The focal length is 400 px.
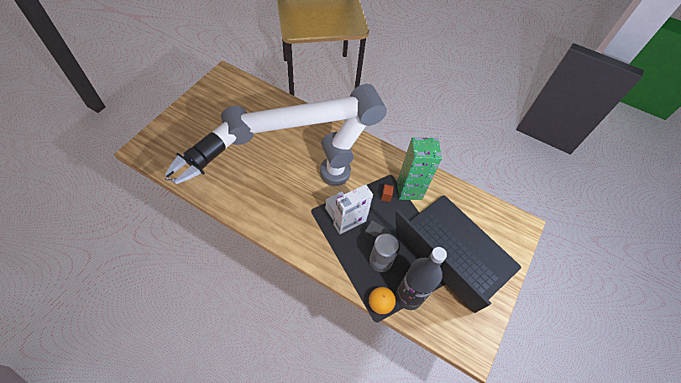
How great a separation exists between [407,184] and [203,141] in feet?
1.92

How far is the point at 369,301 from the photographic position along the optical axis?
3.440 ft

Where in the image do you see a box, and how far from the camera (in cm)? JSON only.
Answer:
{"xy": [352, 208], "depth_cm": 107.4}

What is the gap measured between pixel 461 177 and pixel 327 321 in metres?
1.04

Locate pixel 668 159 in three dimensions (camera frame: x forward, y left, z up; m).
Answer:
(2.307, -1.877, 0.184)

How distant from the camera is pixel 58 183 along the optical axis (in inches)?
78.00

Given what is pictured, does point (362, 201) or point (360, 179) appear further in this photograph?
point (360, 179)

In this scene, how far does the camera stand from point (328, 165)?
1.22m

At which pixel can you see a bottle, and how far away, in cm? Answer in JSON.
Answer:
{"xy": [421, 280], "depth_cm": 90.6}

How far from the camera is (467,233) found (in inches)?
46.97

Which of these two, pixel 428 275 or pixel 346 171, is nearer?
pixel 428 275

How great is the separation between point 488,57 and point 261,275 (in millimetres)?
2044

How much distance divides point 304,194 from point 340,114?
30.6 cm

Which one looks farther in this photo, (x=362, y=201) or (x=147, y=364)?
(x=147, y=364)

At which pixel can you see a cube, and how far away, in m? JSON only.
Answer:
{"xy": [373, 231], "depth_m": 1.145}

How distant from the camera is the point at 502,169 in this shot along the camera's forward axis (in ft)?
7.21

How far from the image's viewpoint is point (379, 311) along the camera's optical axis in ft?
3.35

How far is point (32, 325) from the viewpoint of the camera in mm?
1625

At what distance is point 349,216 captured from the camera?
43.58 inches

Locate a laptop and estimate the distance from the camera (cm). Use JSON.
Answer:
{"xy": [460, 250], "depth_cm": 116.0}

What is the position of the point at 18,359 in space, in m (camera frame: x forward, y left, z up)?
(1.554, 1.279, -0.669)
